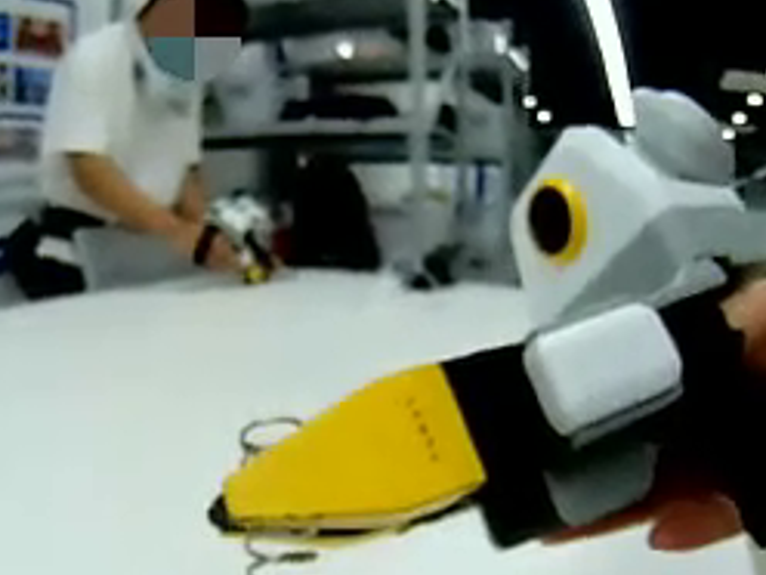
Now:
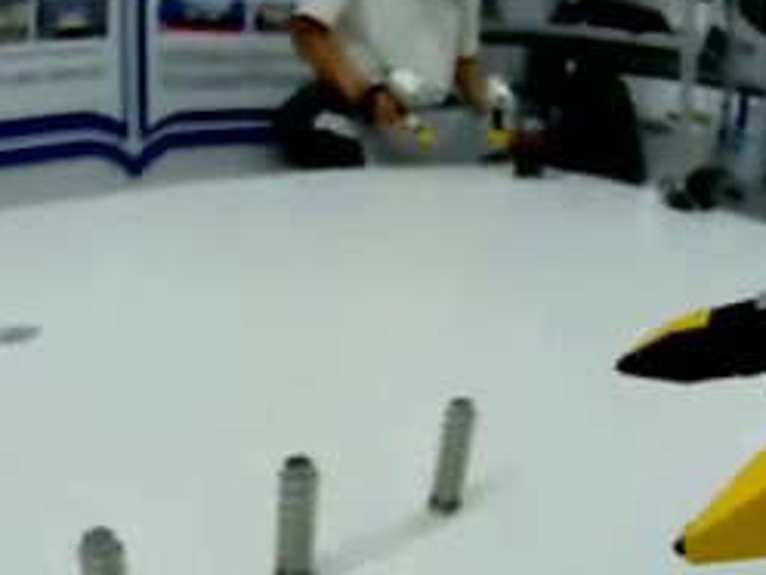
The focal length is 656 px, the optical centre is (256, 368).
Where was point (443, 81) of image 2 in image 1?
[164, 194]
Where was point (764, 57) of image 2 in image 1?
[498, 127]
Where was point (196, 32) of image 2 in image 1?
out of view
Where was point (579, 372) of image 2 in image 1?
hidden
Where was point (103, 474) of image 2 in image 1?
out of view
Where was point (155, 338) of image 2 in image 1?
out of view
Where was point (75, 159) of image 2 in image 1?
out of view
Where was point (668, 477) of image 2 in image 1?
out of view
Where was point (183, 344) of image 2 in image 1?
out of view
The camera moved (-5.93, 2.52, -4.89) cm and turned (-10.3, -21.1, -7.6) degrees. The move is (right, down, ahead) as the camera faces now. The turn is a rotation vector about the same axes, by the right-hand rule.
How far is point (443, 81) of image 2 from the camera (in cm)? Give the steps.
Same point in image 1: (164, 194)
Lens distortion: too large to triangulate
Estimated depth ≈ 152.5 cm
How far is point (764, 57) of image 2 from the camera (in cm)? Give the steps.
Same point in image 1: (498, 127)
Lens distortion: too large to triangulate
Estimated depth ≈ 236.1 cm
